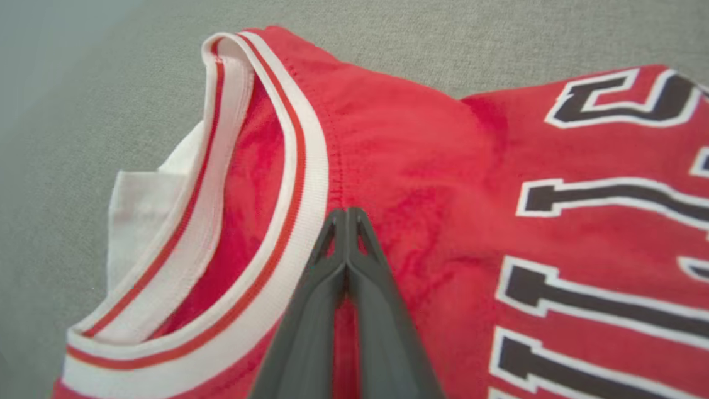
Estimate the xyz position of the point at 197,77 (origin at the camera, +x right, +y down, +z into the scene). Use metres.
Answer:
(-0.126, -0.098, 0.238)

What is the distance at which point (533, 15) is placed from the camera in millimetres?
178

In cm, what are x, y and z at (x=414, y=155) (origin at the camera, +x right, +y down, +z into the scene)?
(2.3, -1.7, 11.8)

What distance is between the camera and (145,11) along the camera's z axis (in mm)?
379

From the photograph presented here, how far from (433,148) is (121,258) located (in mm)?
134

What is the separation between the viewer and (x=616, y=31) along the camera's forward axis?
158 mm

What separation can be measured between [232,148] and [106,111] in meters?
0.21

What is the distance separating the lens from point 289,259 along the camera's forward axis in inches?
4.16

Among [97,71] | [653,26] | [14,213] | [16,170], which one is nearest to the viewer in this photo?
[653,26]

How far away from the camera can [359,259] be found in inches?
3.17

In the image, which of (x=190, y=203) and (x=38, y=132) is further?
(x=38, y=132)

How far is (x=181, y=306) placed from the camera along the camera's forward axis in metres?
0.12

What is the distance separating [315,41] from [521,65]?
0.14m

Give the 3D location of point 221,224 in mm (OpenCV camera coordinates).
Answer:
(-56, 11, 128)

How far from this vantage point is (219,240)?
0.13 metres

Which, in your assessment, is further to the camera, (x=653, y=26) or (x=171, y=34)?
(x=171, y=34)

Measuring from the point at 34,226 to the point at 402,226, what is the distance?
288 mm

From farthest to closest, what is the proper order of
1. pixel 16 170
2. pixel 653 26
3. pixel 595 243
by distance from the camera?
pixel 16 170 → pixel 653 26 → pixel 595 243

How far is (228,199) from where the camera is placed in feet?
0.43

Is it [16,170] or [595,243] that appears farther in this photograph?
[16,170]

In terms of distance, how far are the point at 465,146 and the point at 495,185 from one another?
20 millimetres

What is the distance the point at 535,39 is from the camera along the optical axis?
0.17 m

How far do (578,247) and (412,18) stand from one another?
7.03 inches
